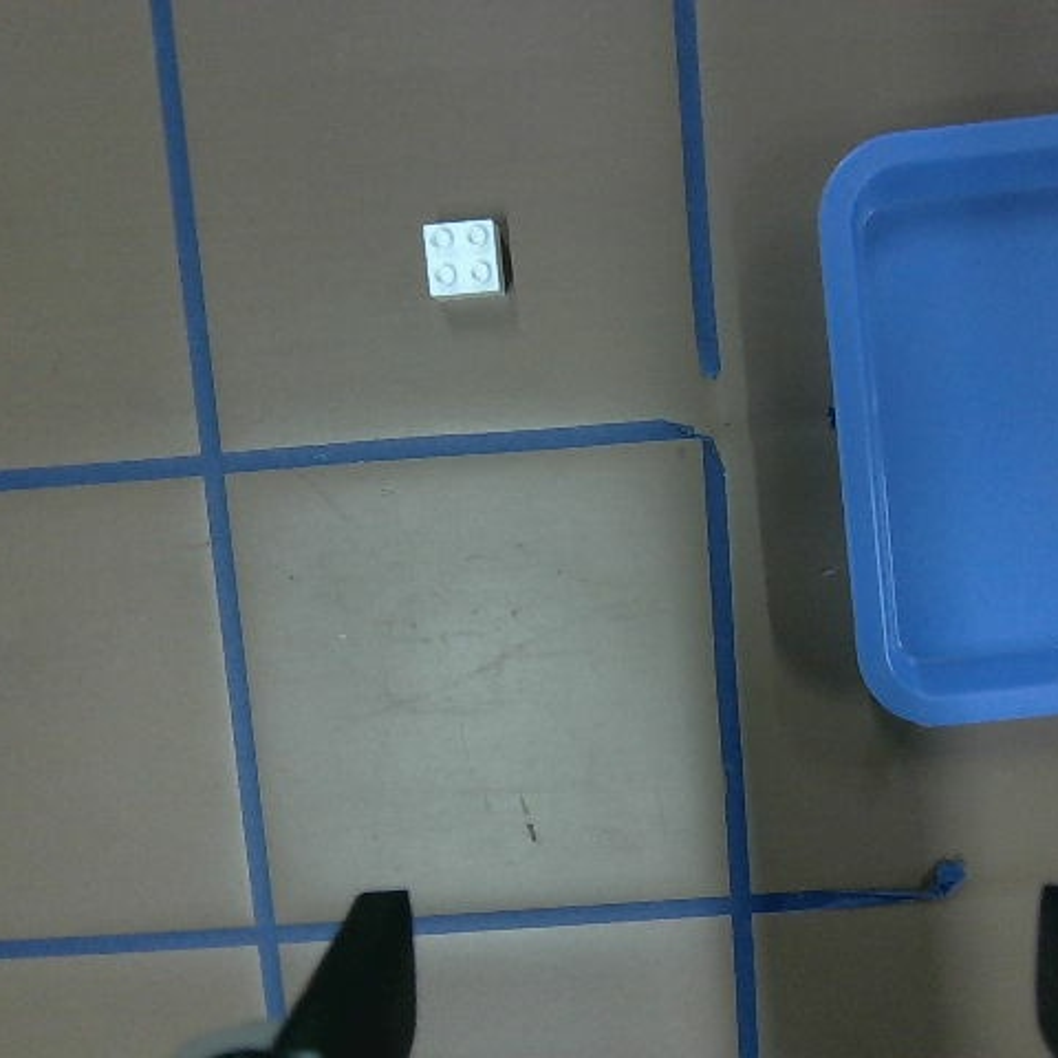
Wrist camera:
Please tell me the depth of the white block at (x=461, y=247) as seen from the camera.
Answer: The white block at (x=461, y=247) appears at a camera distance of 466 millimetres.
Please work out how wide the white block at (x=461, y=247) is.
Answer: The breadth of the white block at (x=461, y=247) is about 35 millimetres.
